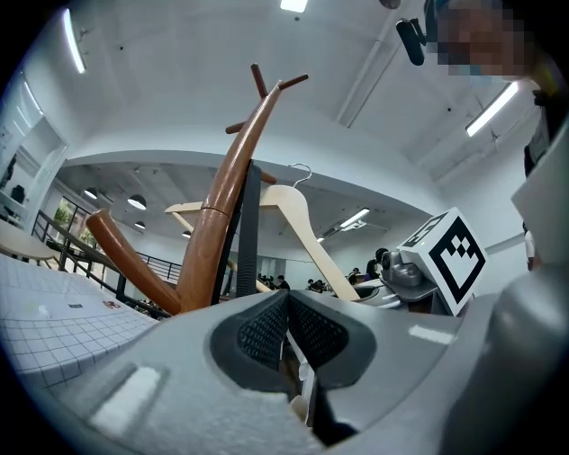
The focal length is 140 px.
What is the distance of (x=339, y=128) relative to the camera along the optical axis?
169.2 cm

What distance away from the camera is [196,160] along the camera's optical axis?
1.167 m

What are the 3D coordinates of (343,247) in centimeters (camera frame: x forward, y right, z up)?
(493.8, 225.8, -78.3)

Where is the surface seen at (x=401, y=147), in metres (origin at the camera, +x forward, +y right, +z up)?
(1.829, 2.199, 1.500)

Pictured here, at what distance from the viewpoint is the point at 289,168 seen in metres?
1.218

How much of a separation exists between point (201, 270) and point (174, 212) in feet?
0.701

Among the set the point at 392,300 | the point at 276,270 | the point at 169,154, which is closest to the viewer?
the point at 392,300

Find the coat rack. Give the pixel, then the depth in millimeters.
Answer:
(226, 205), 121 millimeters

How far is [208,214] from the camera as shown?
11.2 centimetres

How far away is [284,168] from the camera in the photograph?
1223mm

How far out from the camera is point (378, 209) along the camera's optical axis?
3118 mm

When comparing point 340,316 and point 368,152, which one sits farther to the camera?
point 368,152

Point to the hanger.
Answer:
[297,221]

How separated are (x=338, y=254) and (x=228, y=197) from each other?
5217 millimetres

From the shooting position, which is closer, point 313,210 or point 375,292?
point 375,292

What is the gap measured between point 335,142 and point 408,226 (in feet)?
10.997

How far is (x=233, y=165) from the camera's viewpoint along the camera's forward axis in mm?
137

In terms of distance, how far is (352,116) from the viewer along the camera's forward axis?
5.068 ft

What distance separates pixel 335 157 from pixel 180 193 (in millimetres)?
4596
